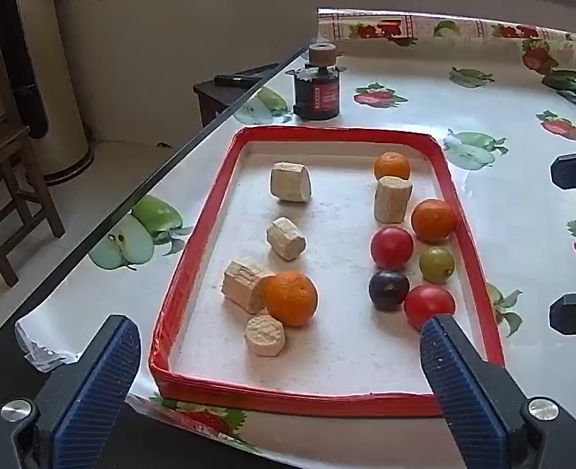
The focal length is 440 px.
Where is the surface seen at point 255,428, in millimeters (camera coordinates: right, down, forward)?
(-18, 109, 228)

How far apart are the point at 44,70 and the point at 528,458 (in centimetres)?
207.1

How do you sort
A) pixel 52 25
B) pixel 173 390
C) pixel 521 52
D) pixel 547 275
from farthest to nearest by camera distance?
pixel 52 25 > pixel 521 52 > pixel 547 275 > pixel 173 390

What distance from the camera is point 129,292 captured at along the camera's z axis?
31.2cm

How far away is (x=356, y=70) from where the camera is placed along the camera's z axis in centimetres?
67.3

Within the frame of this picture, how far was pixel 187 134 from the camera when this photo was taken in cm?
201.1

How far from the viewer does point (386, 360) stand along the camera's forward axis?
26.2 centimetres

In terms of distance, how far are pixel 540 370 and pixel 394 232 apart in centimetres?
14.7

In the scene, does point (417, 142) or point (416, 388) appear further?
point (417, 142)

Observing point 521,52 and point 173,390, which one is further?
point 521,52

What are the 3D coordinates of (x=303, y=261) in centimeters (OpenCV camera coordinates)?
(1.2, 2.0, 33.4)

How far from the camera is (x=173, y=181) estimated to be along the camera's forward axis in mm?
397

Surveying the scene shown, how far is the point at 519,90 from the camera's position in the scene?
608mm

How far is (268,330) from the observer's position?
0.261m

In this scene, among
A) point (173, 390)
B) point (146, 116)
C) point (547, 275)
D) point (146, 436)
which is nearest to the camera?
point (146, 436)

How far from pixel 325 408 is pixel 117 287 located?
0.184m

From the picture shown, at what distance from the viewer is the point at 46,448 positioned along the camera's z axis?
65 mm

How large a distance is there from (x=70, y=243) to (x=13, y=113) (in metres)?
0.722

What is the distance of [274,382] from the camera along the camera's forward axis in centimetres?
25.3

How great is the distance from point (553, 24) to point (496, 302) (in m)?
1.385

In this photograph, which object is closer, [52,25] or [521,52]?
[521,52]

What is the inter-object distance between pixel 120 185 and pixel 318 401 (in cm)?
183.0

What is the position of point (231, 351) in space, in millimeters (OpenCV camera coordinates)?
(-36, 75, 271)
